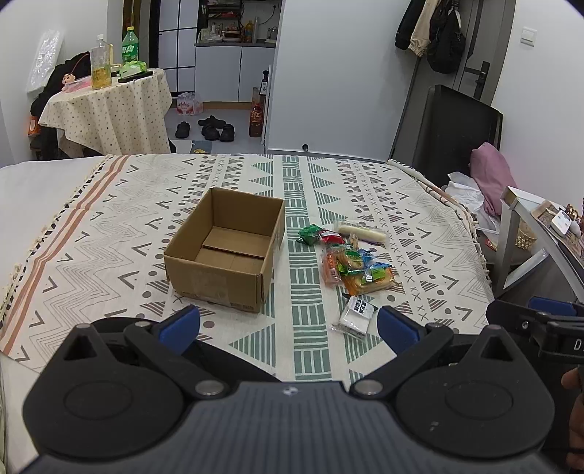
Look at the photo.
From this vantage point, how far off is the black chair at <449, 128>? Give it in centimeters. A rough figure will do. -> 78 centimeters.
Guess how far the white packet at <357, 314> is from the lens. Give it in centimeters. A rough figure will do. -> 42 centimeters.
